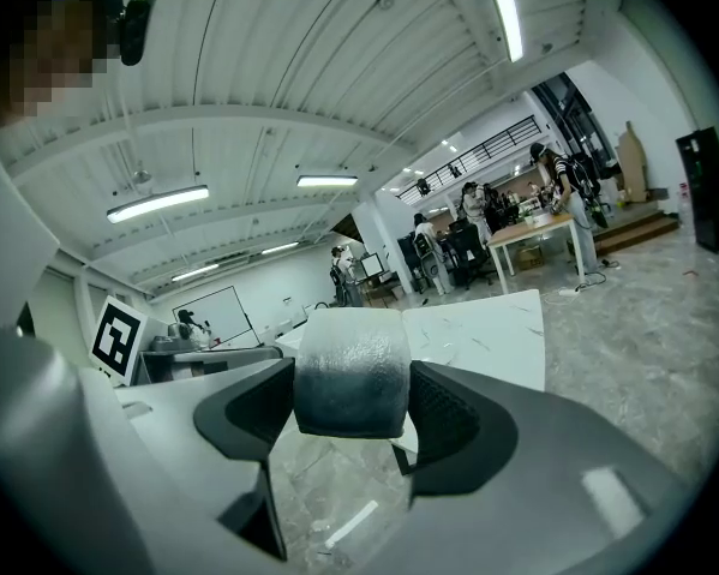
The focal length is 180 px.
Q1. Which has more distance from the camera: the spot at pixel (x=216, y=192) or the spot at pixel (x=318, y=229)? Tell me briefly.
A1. It's the spot at pixel (x=318, y=229).

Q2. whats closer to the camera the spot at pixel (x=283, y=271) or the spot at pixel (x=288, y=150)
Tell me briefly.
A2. The nearer one is the spot at pixel (x=288, y=150).

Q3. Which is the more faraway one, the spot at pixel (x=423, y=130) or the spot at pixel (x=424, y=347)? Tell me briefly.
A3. It's the spot at pixel (x=423, y=130).

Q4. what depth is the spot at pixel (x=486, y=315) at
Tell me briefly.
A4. That's 0.61 meters.

